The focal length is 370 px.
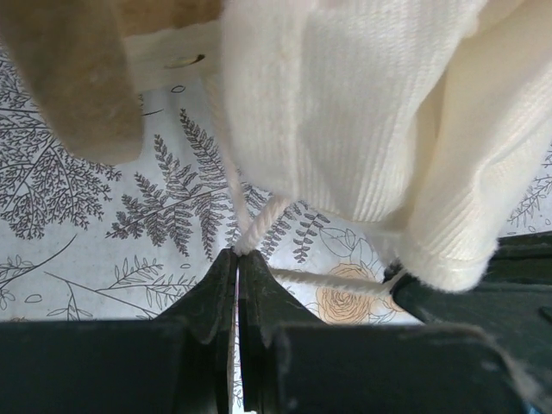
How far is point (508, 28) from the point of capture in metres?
0.063

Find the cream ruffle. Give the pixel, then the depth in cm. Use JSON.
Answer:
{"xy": [364, 137], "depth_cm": 6.5}

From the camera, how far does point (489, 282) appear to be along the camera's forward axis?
0.318ft

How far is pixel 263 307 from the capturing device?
8.5 centimetres

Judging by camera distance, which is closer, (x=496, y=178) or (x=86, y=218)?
(x=496, y=178)

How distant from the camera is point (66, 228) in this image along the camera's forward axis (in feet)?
0.541

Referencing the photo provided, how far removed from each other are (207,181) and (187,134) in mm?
25

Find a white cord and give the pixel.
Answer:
(259, 223)

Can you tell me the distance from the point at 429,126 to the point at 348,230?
0.152 m

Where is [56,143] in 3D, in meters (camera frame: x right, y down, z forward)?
(-0.100, -0.029, 0.161)

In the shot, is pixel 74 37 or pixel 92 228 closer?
pixel 74 37

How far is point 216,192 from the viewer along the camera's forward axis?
0.620 ft

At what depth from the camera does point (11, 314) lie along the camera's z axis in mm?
160

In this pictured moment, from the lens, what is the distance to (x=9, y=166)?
0.155 m

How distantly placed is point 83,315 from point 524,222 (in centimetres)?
28.6

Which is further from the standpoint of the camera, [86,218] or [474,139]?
[86,218]

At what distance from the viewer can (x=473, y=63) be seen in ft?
0.215

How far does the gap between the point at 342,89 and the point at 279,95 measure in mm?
11

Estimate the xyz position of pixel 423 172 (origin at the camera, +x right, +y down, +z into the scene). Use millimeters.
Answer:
(28, -7, 73)
